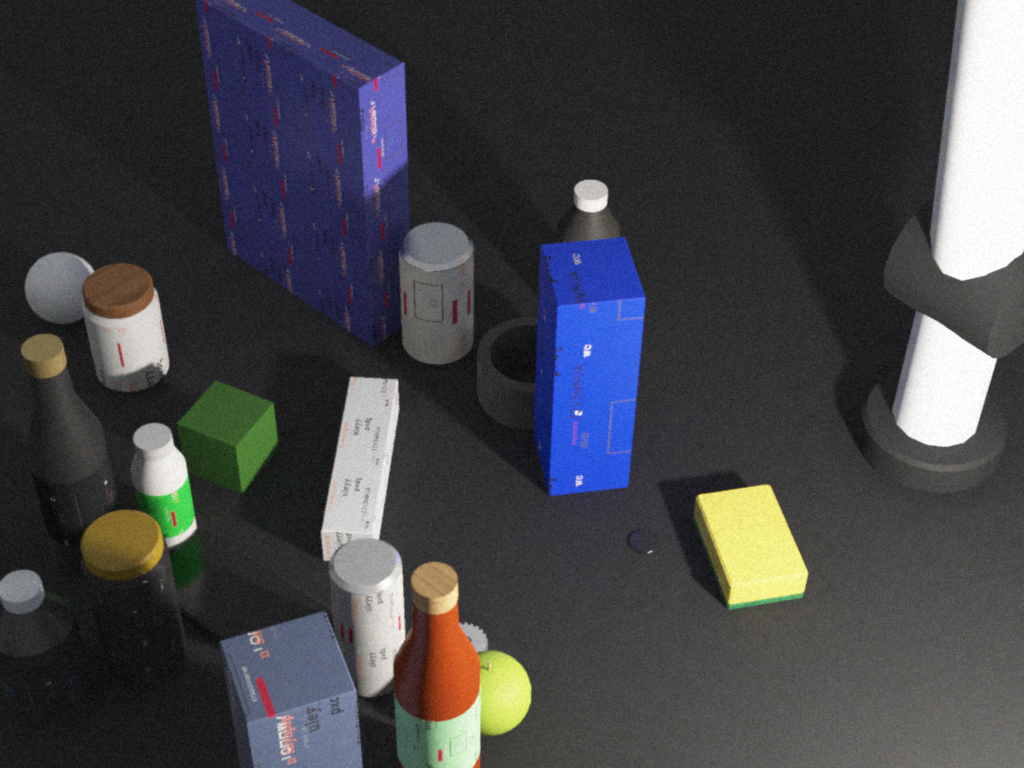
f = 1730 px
[request] For this image, determine the depth of the can near 368,611. (in m) Answer in a sentence.
[reply] It's 1.26m away.
[request] what depth is the sponge near 749,547 at
(in m) Tell me briefly.
[reply] Roughly 1.41m from the viewpoint.
[request] Any idea how far the block near 228,436 is from the sponge near 749,547? (in m) Tell me briefly.
[reply] Roughly 0.44m.
[request] Length of the straight line joining the spot at pixel 1021,259 and the can near 368,611? (in m) Tell me briefly.
[reply] Estimated: 0.57m.
[request] Given the bottle near 436,679 and the block near 228,436, return the one closer to the camera. Tell me briefly.
[reply] Going with the bottle.
